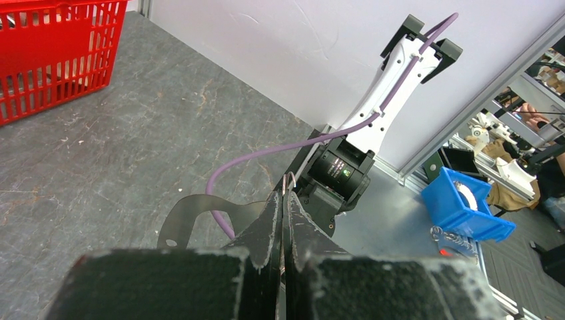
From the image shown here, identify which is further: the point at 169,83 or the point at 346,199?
the point at 169,83

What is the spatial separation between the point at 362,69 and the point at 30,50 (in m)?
0.727

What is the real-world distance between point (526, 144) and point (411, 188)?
0.661 m

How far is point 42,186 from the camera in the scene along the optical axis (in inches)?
17.98

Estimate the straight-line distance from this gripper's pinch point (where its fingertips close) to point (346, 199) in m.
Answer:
0.260

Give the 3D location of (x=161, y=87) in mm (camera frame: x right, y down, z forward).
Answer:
(-322, -189, 736)

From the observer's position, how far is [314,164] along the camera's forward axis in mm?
397

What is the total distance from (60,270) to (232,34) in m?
0.766

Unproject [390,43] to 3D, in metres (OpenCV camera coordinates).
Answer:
(0.160, -0.183, 0.446)

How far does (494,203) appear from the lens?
144.4 cm

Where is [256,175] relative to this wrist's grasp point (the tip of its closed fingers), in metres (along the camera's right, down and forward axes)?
(-0.069, 0.016, 0.524)

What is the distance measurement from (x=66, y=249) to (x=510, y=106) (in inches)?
42.98

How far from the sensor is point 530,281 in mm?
2261

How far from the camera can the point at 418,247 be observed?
742 millimetres

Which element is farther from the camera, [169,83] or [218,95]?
[218,95]

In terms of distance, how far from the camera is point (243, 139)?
2.418 ft

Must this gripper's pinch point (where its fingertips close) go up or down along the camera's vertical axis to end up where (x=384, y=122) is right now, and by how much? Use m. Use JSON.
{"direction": "up", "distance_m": 0.072}

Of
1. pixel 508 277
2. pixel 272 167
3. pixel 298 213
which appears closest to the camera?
pixel 298 213

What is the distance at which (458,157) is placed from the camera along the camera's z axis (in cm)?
101.6

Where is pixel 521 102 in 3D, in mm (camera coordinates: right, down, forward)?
(667, -166, 810)

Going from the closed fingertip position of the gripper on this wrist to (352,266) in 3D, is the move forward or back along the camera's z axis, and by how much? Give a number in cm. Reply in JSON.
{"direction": "back", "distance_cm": 11.7}

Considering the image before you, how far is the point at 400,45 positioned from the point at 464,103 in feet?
1.590

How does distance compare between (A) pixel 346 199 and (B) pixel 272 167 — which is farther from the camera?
(B) pixel 272 167

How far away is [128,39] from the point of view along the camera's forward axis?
0.812 m

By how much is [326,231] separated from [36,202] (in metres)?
0.446

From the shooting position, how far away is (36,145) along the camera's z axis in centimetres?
49.7

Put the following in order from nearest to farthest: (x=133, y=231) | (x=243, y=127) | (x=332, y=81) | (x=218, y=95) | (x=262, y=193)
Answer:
(x=133, y=231) < (x=262, y=193) < (x=243, y=127) < (x=218, y=95) < (x=332, y=81)
